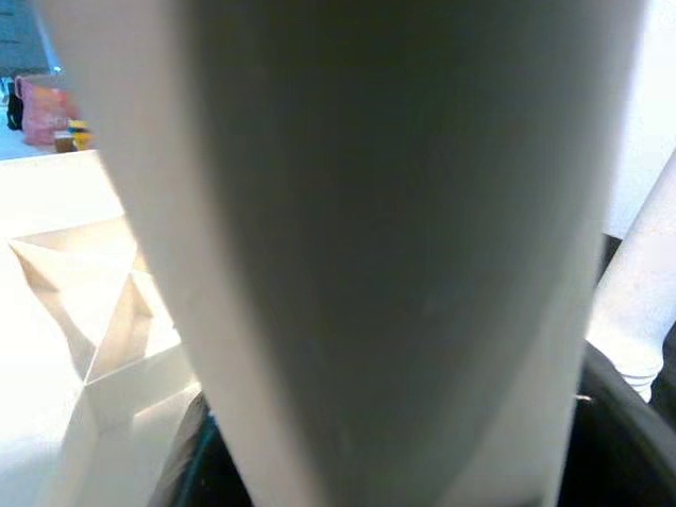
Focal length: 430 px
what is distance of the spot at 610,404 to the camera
6.2 cm
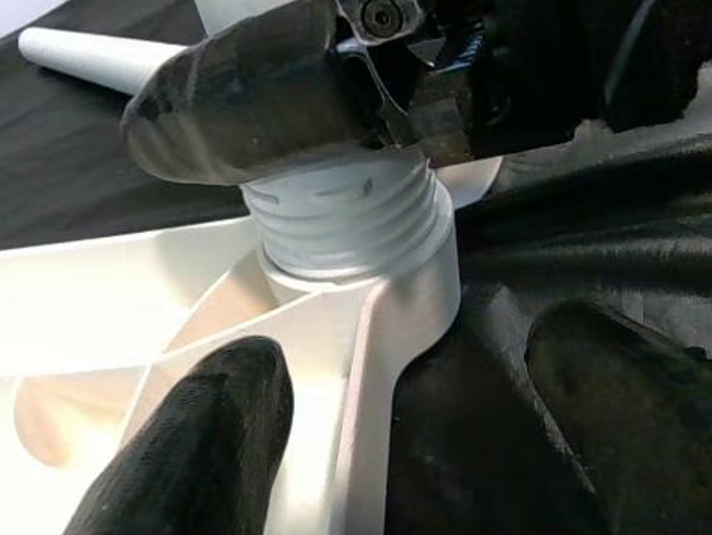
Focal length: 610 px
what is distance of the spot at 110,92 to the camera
34.0 cm
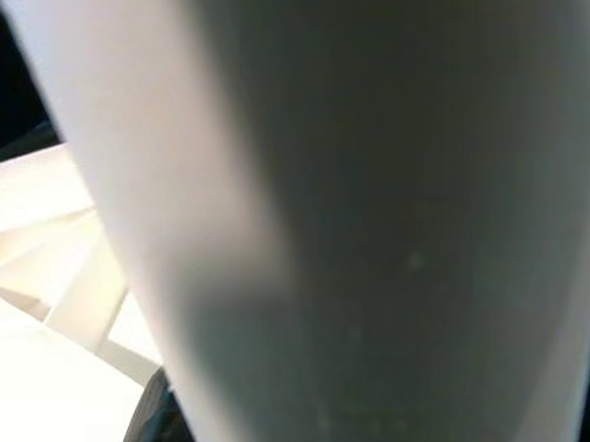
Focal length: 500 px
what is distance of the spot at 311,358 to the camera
5.2 cm
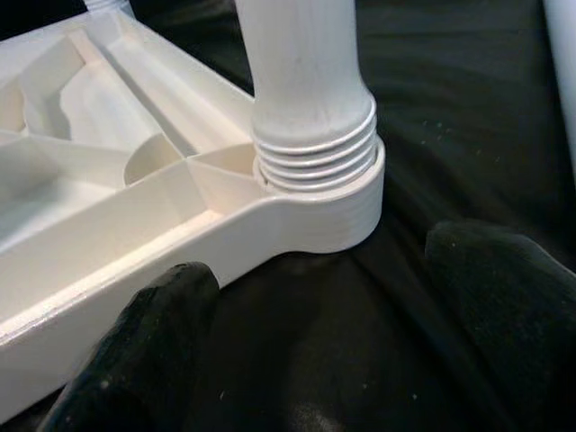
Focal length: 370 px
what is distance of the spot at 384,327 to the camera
13.9 cm
